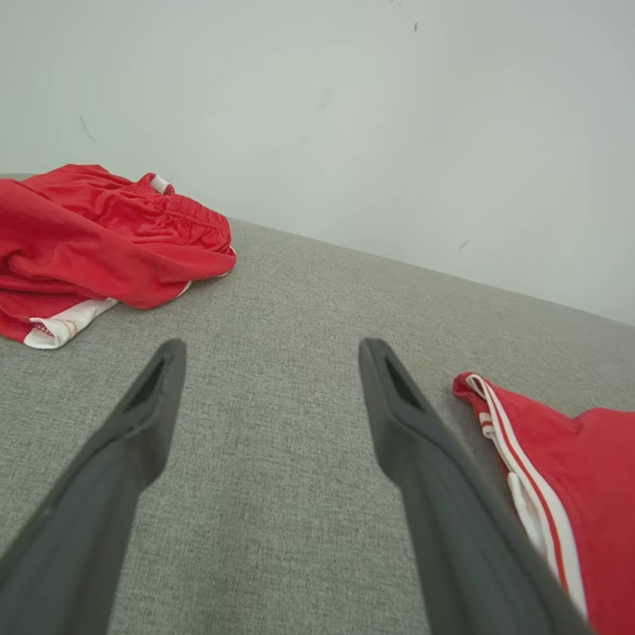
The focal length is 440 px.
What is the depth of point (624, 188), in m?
0.586
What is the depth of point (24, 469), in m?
0.178
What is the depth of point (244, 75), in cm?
54.6
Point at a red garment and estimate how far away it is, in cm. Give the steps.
Pixel: (18, 253)
Edge pixels: (23, 180), (35, 346)
Span in pixels = √((35 - 23)² + (346 - 180)²) = 166 px
Physical span ≈ 9.3 cm
Depth = focal length · physical span / span in pixels = 440 · 9.3 / 166 = 24.7 cm
